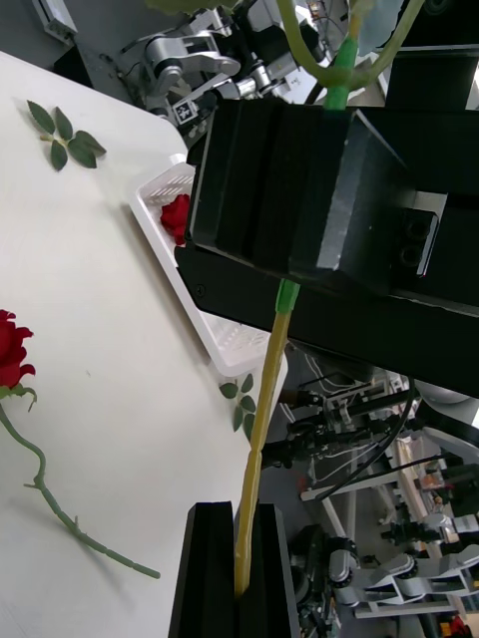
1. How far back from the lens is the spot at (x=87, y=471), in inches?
15.3 in
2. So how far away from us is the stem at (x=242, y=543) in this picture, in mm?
87 mm
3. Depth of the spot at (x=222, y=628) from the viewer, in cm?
7.5 cm
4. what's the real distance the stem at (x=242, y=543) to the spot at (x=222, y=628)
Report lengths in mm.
16 mm
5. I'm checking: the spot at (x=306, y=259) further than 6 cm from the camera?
yes
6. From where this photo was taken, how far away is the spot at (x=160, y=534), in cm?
44.1 cm
